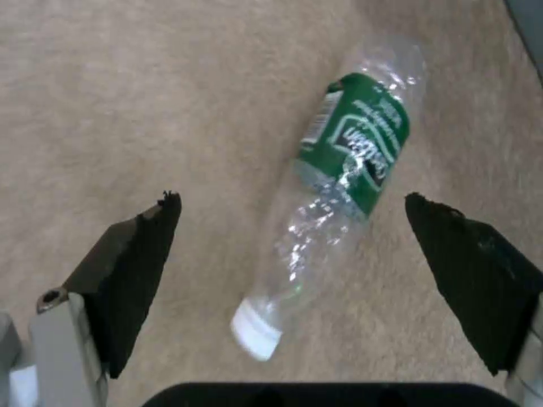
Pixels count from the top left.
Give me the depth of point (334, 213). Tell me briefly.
17.3 centimeters or so.
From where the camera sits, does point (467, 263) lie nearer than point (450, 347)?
Yes
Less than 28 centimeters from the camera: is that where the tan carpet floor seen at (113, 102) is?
Yes
